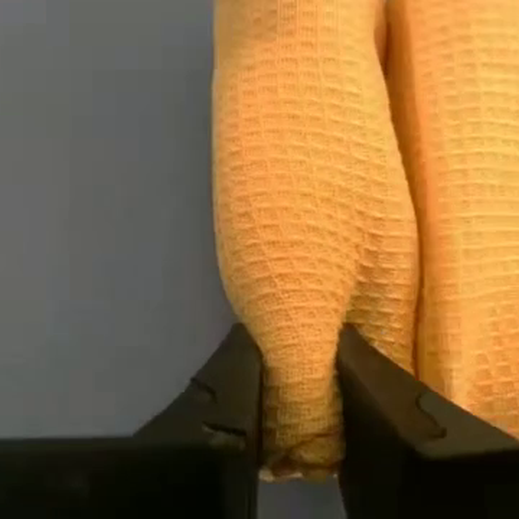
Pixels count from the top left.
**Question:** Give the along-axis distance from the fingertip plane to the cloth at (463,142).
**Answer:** The cloth at (463,142) is 0.6 inches ahead.

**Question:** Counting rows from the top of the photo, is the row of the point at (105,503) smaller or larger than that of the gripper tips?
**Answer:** The row number is larger for the point at (105,503).

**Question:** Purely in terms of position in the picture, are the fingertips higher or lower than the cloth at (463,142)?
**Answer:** The fingertips are lower in the picture.

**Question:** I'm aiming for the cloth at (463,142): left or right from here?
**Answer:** For the cloth at (463,142), it's right.

